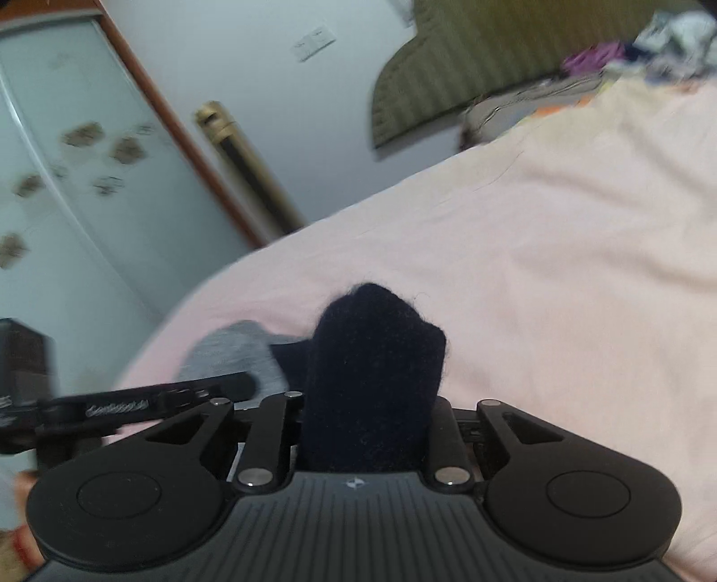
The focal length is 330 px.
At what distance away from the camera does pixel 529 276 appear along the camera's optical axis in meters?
0.20

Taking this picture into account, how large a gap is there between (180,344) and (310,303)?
1.097ft

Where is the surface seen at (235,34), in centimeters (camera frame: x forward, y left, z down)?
(105.1, 52.3, -116.3)

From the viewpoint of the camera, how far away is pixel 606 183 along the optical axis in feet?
0.73

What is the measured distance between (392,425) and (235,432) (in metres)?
0.04

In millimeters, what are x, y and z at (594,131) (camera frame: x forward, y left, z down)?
(308, -307, -218)

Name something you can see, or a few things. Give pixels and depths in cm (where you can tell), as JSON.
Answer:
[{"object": "gold tower fan", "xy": [242, 165], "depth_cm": 119.6}, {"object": "bedspread", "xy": [559, 268], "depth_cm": 19.2}, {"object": "wardrobe door", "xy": [67, 178]}]

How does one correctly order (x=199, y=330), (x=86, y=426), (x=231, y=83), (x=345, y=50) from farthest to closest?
(x=231, y=83)
(x=345, y=50)
(x=199, y=330)
(x=86, y=426)

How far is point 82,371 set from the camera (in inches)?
28.49

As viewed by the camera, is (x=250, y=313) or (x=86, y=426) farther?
(x=250, y=313)

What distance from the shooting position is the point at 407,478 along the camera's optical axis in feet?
0.19

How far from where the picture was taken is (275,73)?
1152 mm

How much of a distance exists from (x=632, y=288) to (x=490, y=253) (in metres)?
0.12

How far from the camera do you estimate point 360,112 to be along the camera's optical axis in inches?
47.82

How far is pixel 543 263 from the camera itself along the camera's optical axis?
8.05 inches

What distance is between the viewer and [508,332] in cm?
18.1

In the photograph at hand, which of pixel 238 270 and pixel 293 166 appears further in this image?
pixel 293 166

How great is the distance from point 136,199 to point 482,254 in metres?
1.33
